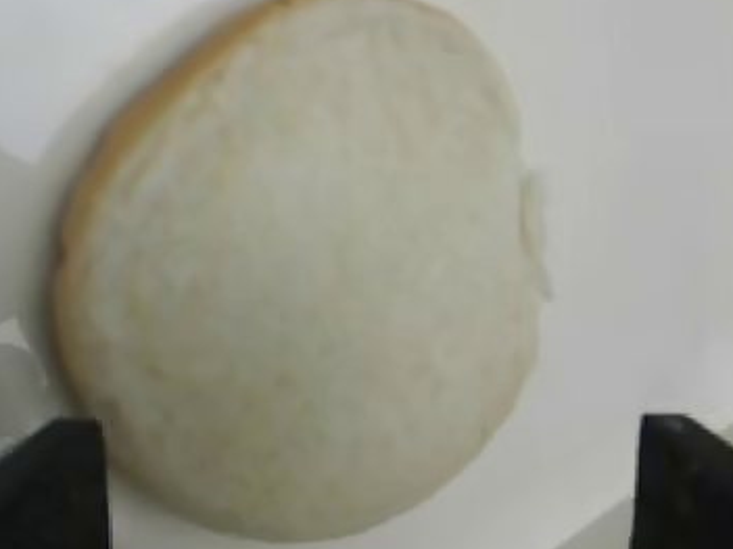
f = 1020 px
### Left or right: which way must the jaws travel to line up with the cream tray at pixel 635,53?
Right, as far as I can tell.

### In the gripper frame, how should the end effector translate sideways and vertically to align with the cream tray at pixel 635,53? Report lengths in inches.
Go 2.2 inches right and 1.2 inches up.

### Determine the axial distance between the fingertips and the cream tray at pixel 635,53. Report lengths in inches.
The cream tray at pixel 635,53: 4.4 inches.

